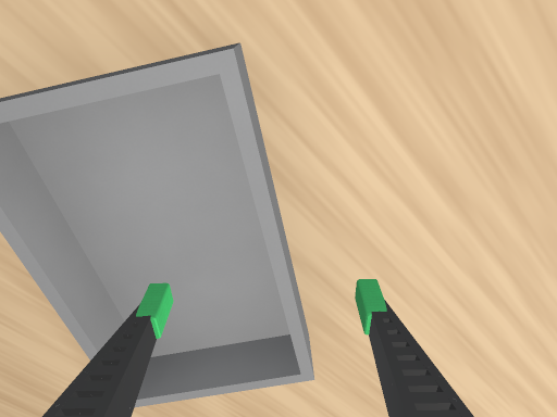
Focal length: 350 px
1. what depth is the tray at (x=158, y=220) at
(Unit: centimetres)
It's roughly 15.6 centimetres from the lens.
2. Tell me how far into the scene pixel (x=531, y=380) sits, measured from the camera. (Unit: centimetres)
Pixel (x=531, y=380) sits about 22.1 centimetres away.
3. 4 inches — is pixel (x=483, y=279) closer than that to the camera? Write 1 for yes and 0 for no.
0
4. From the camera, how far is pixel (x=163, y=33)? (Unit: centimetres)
Somewhere near 12.3 centimetres.
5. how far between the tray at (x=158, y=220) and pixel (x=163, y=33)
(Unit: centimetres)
7.6 centimetres or so.
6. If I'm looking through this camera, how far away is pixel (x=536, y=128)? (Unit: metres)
It's roughly 0.143 metres from the lens.
